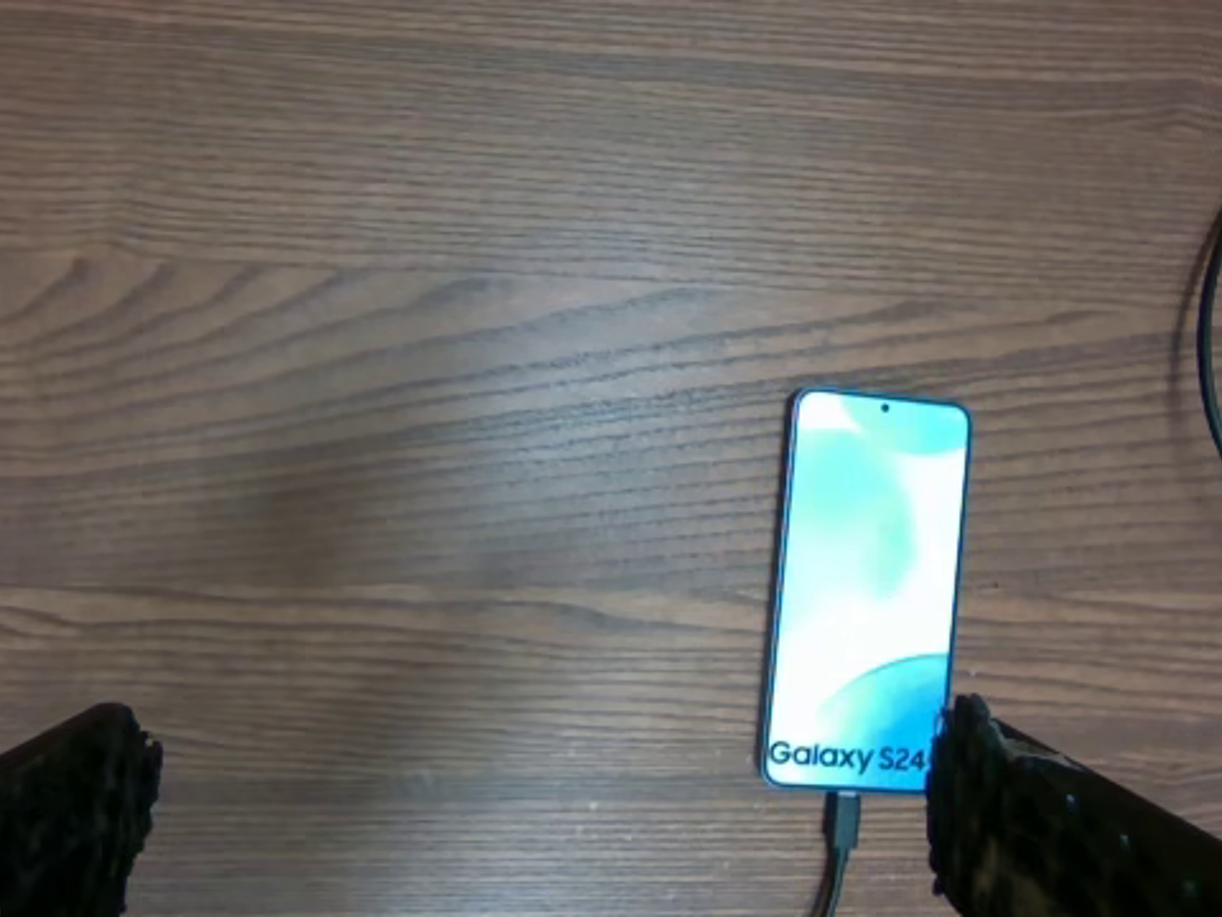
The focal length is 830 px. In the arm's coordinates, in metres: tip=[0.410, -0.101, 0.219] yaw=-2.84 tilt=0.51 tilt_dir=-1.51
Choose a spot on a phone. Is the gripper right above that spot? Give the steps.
Phone: pixel (869, 546)
Spot straight below the gripper: (473, 566)
Error right in the image ≈ 0.158 m
Error up in the image ≈ 0.009 m
Image right, in the arm's axes = (cos(yaw), sin(yaw)) = (cos(-2.84), sin(-2.84)) = (-0.955, -0.297)
Image up, in the arm's axes = (-sin(yaw), cos(yaw)) = (0.297, -0.955)
Move = error right × image right + error up × image up = 0.158 × (-0.955, -0.297) + 0.009 × (0.297, -0.955) = (-0.148, -0.056) m
New position = tip + move = (0.410, -0.101) + (-0.148, -0.056) = (0.262, -0.157) m
Distance to move = √((-0.148)² + (-0.056)²) = 0.158 m
Lined up (within 0.02 m)? 0.158 ≥ 0.02, so no
